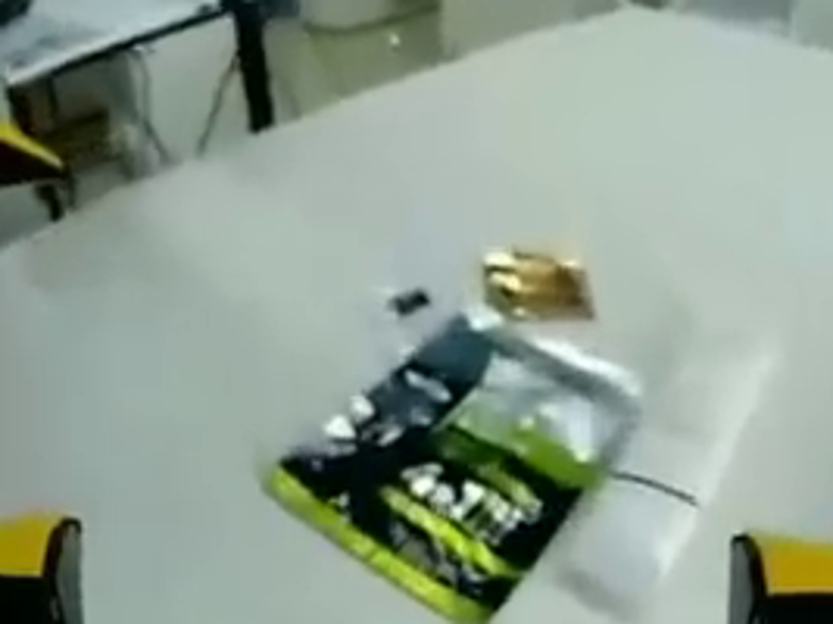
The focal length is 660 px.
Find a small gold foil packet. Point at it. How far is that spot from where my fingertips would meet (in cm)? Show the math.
Where the fingertips would meet: at (459, 497), depth: about 12.8 cm
Small gold foil packet: at (528, 285), depth: about 39.1 cm
Ahead = object depth - fingertip depth = 39.1 - 12.8 = 26.3 cm
Right of the fingertips: about 6.4 cm
Down from the fingertips: about -2.1 cm
Distance = sqrt(ahead^2 + right^2 + down^2) = sqrt(26.3^2 + 6.4^2 + (-2.1)^2) = 27.1 cm
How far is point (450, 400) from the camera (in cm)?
31.0
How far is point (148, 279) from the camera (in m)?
0.422
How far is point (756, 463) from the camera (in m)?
0.260
